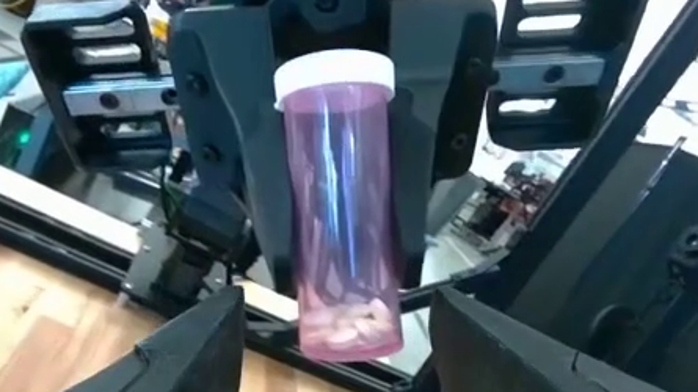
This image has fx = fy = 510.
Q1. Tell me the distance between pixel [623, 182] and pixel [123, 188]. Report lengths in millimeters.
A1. Going straight from pixel [623, 182] to pixel [123, 188] covers 2571 mm.

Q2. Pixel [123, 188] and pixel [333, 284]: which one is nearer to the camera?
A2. Measured from the camera, the closer of pixel [123, 188] and pixel [333, 284] is pixel [333, 284].

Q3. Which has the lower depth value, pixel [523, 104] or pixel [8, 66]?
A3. In the comparison between pixel [523, 104] and pixel [8, 66], the closer to the camera is pixel [523, 104].

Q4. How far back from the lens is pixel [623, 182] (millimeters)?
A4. The z-distance from the camera to pixel [623, 182] is 2789 mm.

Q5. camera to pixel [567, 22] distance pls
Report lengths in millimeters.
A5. The z-distance from the camera to pixel [567, 22] is 180 mm.

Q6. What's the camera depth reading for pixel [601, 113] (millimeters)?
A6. Seen from the camera, pixel [601, 113] lies at a depth of 175 mm.

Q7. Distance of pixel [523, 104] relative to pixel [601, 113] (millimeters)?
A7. The direct distance between pixel [601, 113] and pixel [523, 104] works out to 25 mm.

